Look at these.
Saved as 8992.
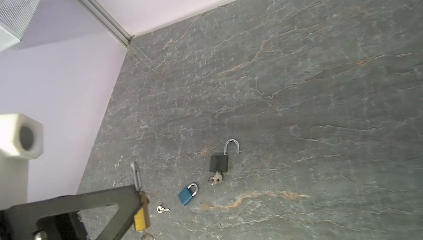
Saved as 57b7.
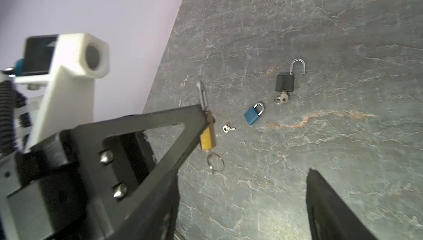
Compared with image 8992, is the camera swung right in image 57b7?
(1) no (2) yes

(1) no

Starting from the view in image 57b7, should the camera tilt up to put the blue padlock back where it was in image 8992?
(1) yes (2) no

(1) yes

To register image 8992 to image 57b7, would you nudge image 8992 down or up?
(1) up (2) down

(1) up

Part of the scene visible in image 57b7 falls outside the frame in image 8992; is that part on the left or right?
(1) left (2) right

(1) left

